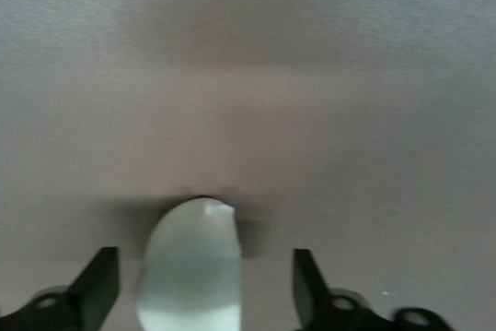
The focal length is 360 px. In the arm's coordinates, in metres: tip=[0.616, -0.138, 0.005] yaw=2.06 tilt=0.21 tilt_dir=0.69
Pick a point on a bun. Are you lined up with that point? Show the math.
Bun: at (190, 284)
Where the gripper would land: (205, 274)
Offset right in the image ≈ -0.005 m
Offset up in the image ≈ 0.016 m (measured parallel to the ground, though from here the point appears below the landing spot)
Image right, in the arm's axes = (cos(yaw), sin(yaw)) = (cos(2.06), sin(2.06)) = (-0.470, 0.883)
Image up, in the arm's axes = (-sin(yaw), cos(yaw)) = (-0.883, -0.470)
Move = offset right · image right + offset up · image up = -0.005 · (-0.470, 0.883) + 0.016 · (-0.883, -0.470) = (-0.012, -0.012) m
New position = tip + move = (0.616, -0.138) + (-0.012, -0.012) = (0.604, -0.150) m
Distance to move = √((-0.012)² + (-0.012)²) = 0.017 m
Lined up (within 0.02 m)? 0.017 < 0.02, so yes
